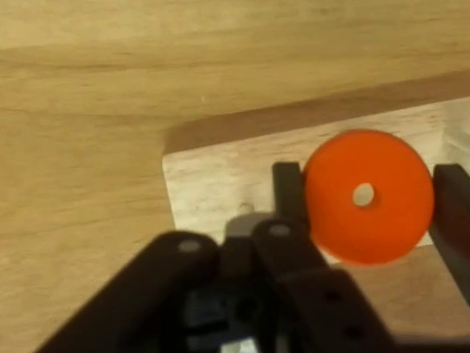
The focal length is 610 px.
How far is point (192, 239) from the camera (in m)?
0.12
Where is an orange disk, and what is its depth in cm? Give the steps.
Pixel: (370, 224)
Edges: (366, 130), (371, 263)
Size in pixels = √((371 − 366)² + (263 − 130)²) = 133 px
Actual size ≈ 3.6 cm
Distance = focal length × actual size ÷ size in pixels = 610 × 3.6 ÷ 133 = 16.5 cm
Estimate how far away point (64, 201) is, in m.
0.23
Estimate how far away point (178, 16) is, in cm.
22.5
